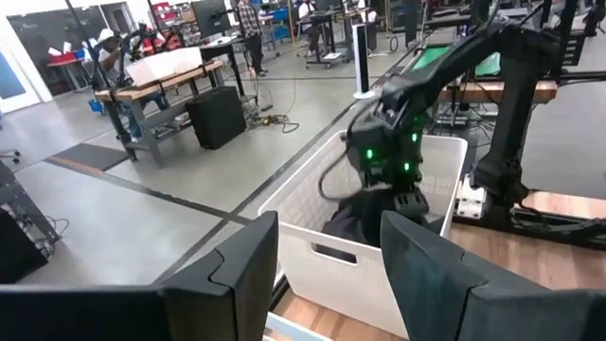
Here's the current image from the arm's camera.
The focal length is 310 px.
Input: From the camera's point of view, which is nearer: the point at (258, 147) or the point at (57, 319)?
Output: the point at (57, 319)
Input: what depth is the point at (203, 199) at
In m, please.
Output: 2.78 m
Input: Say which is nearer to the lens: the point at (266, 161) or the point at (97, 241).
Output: the point at (97, 241)
